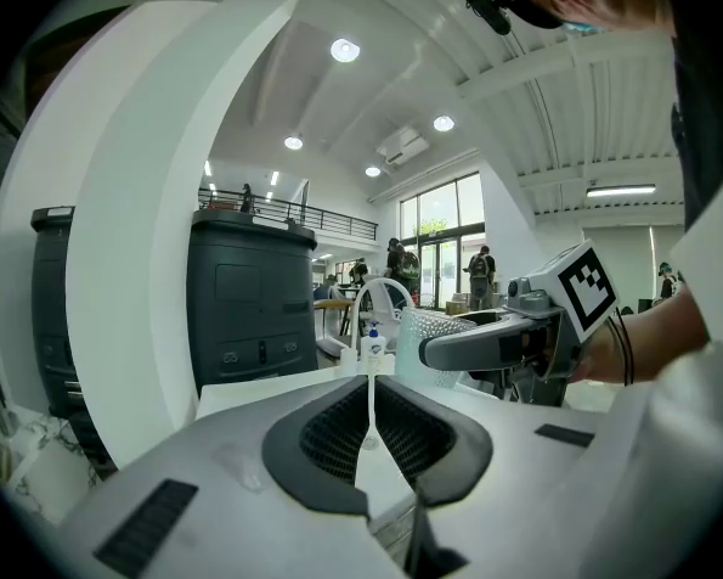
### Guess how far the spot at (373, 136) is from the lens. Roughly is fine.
Approximately 4.3 meters

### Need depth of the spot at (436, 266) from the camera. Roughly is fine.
Approximately 5.6 meters

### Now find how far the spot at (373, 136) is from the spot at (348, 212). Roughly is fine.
Approximately 2.6 meters

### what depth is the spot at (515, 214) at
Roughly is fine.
Approximately 3.3 meters

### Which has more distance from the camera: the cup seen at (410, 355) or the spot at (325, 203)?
The spot at (325, 203)

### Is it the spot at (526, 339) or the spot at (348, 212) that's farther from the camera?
The spot at (348, 212)

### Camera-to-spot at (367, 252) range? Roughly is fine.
Approximately 6.8 meters

